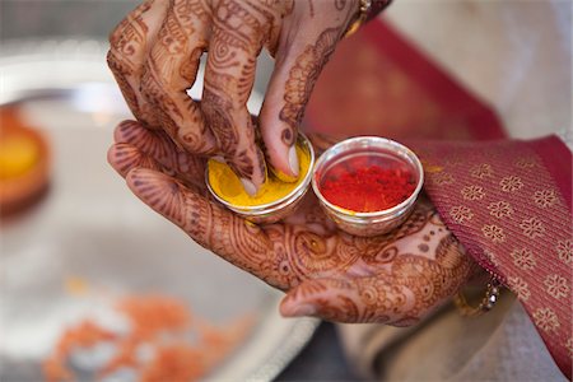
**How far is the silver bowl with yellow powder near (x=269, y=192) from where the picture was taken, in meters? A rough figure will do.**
Maybe 0.64 meters.

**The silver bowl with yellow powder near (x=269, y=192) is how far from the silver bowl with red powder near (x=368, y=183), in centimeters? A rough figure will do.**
5 centimeters or so.

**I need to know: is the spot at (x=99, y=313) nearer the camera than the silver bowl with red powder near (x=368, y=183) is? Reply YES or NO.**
NO

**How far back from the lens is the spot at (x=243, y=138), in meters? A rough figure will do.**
Roughly 0.61 meters.

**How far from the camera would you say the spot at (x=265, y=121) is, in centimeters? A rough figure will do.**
Depth: 63 centimeters.

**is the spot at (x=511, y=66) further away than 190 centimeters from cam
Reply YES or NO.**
NO

